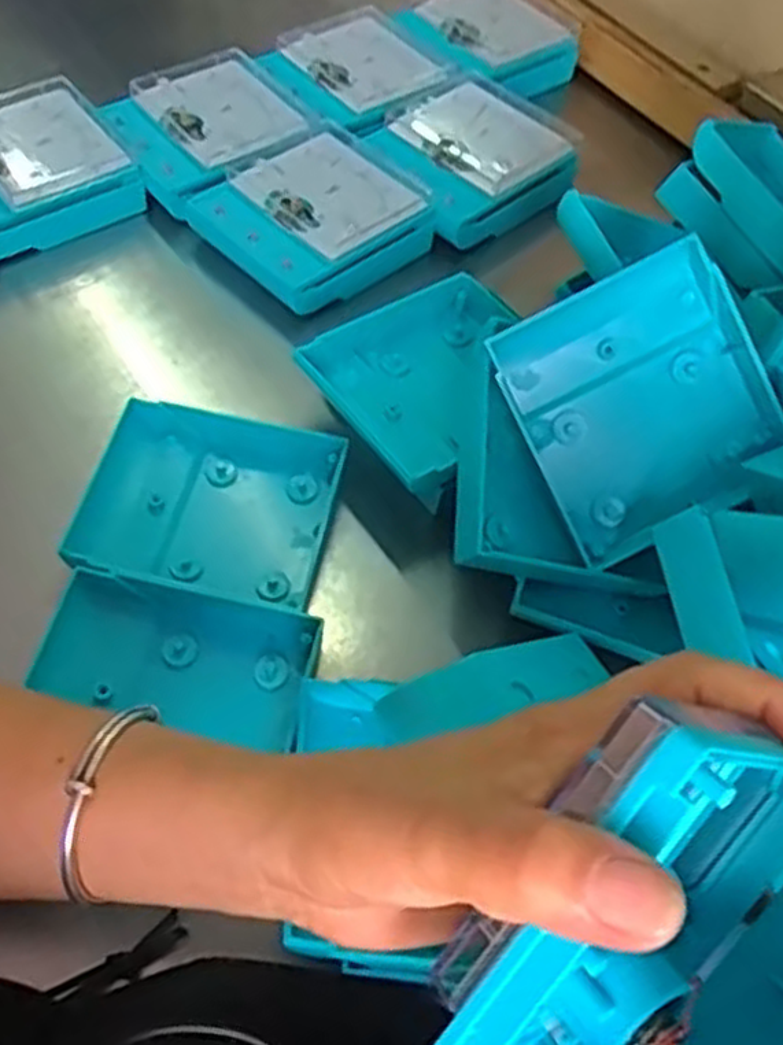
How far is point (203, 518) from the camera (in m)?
0.45
